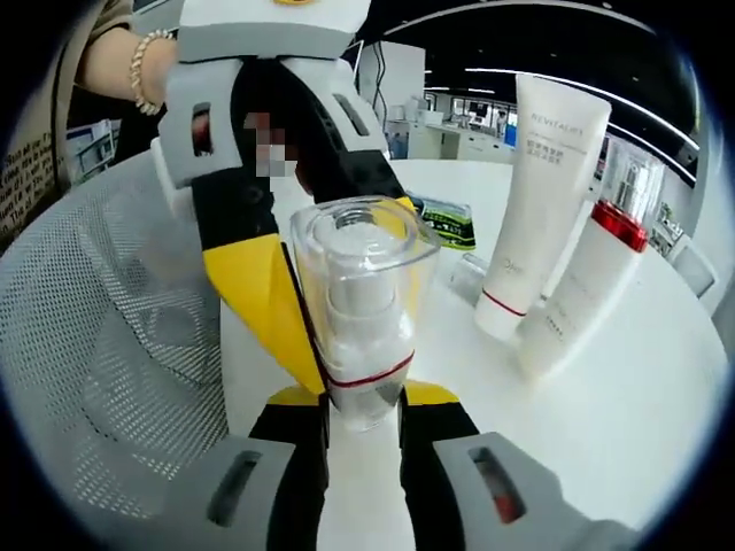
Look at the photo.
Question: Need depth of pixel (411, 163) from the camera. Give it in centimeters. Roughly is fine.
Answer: 65 cm

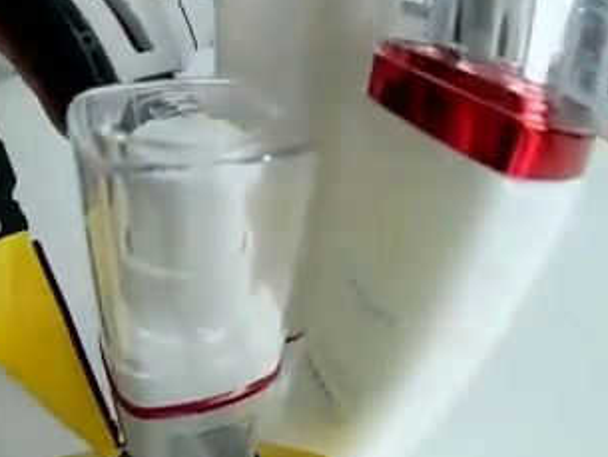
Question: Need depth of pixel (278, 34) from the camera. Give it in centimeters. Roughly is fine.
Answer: 9 cm

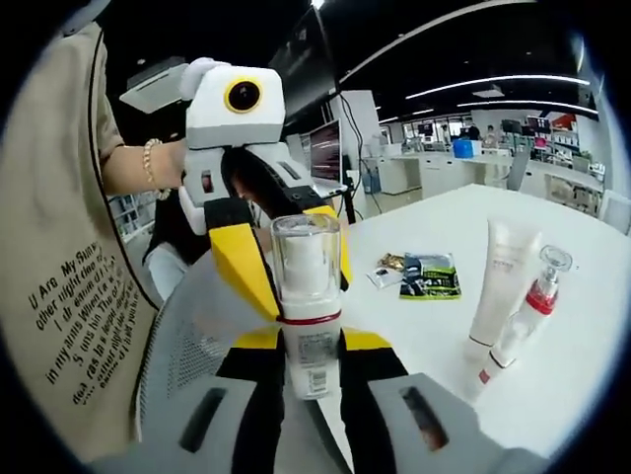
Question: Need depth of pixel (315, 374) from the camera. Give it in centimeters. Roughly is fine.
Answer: 9 cm

